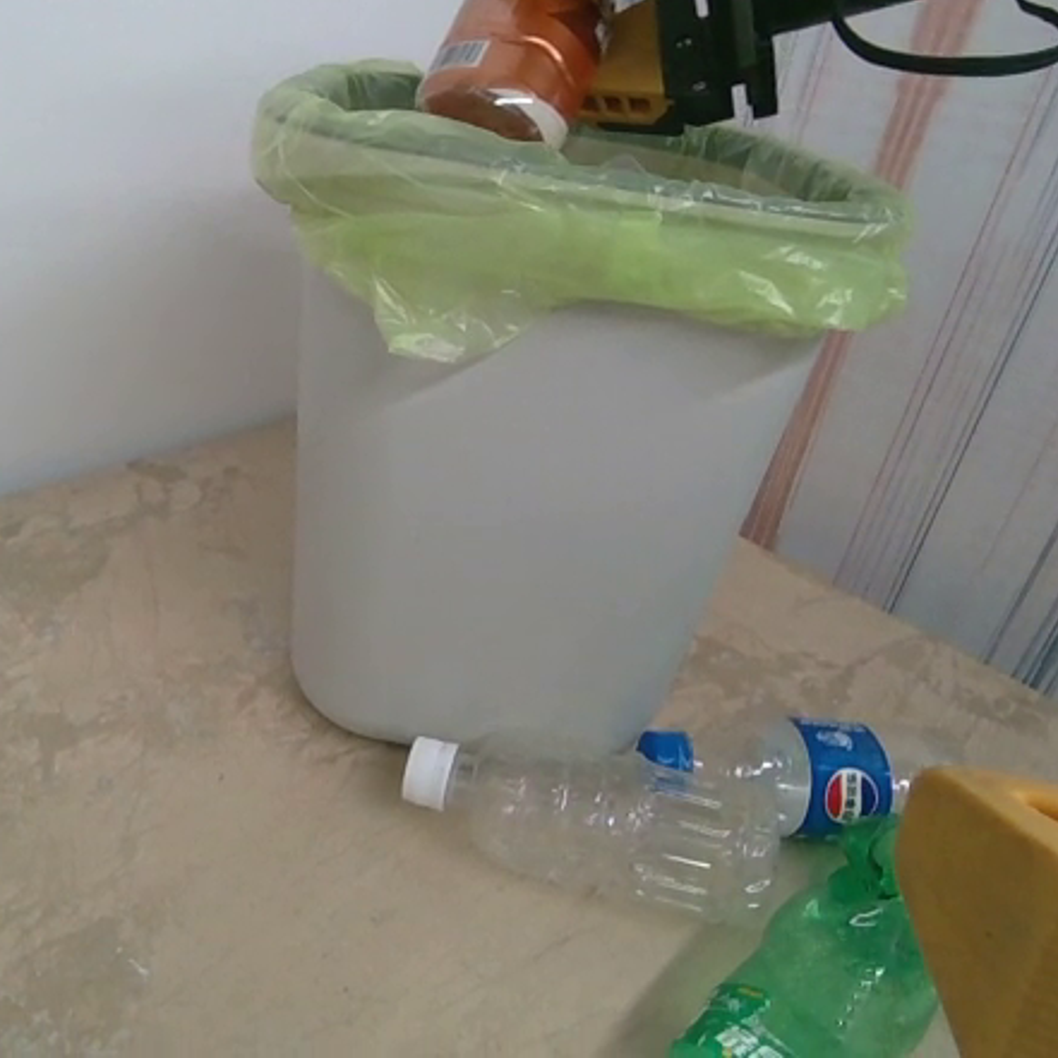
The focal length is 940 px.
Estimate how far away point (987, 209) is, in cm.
62.3
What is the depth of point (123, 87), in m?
0.600
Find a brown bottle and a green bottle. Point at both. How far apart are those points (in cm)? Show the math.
Brown bottle: pixel (493, 65), depth ≈ 34.0 cm
Green bottle: pixel (809, 987), depth ≈ 33.7 cm
Gap across the image ≈ 35.5 cm
Depth gap = 34.0 − 33.7 = 0.3 cm
Straight-line distance = √(gap across the image² + depth gap²) = √(35.5² + 0.3²) = 35.5 cm
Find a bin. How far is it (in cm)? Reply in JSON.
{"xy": [521, 531], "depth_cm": 39.1}
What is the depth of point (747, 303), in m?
0.321
